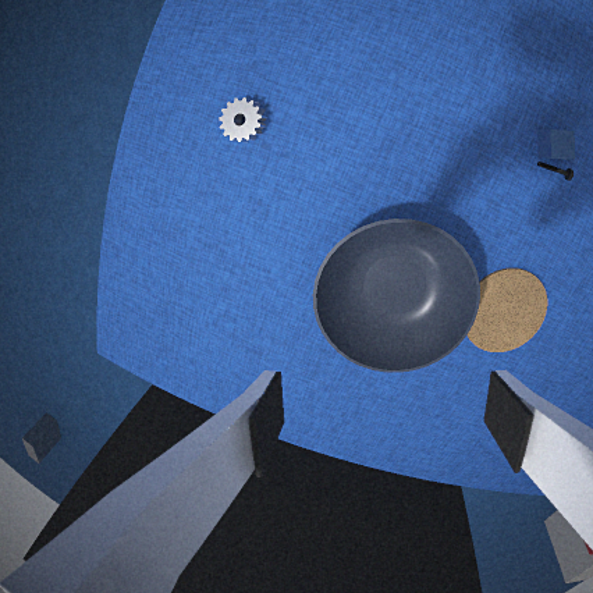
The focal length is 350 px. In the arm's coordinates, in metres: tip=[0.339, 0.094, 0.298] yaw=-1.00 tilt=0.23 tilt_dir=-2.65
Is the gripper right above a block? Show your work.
Block: pixel (556, 144)
Where the gripper would land: (377, 248)
Error right in the picture: about 0.159 m
Error up in the picture: about 0.105 m
Picture right, in the arm's axes = (cos(yaw), sin(yaw)) = (cos(-1.00), sin(-1.00)) = (0.540, -0.841)
Picture up, in the arm's axes = (-sin(yaw), cos(yaw)) = (0.841, 0.540)
Move = error right * picture right + error up * picture up = 0.159 * (0.540, -0.841) + 0.105 * (0.841, 0.540) = (0.174, -0.077) m
Goal = tip + move = (0.339, 0.094) + (0.174, -0.077) = (0.513, 0.017) m
Distance to move = sqrt(0.174^2 + (-0.077)^2) = 0.190 m
Lined up (within 0.02 m)? 0.190 >= 0.02, so no
